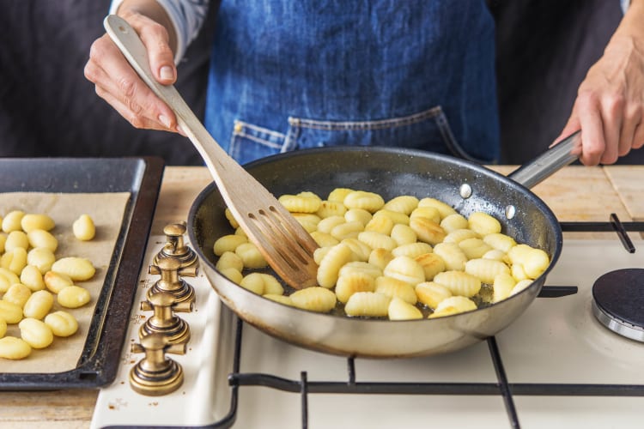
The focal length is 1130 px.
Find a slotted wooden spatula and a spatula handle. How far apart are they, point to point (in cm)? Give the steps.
Slotted wooden spatula: at (232, 177), depth ~ 84.4 cm
Spatula handle: at (167, 93), depth ~ 86.9 cm
Offset across the image ~ 8.3 cm
Depth offset = 86.9 - 84.4 = 2.5 cm
Distance = sqrt(offset across the image**2 + depth offset**2) = sqrt(8.3**2 + 2.5**2) = 8.7 cm
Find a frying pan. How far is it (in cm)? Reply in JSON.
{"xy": [391, 182], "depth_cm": 94.4}
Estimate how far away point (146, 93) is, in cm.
87.1
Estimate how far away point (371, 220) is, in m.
0.89
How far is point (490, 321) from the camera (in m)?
0.73
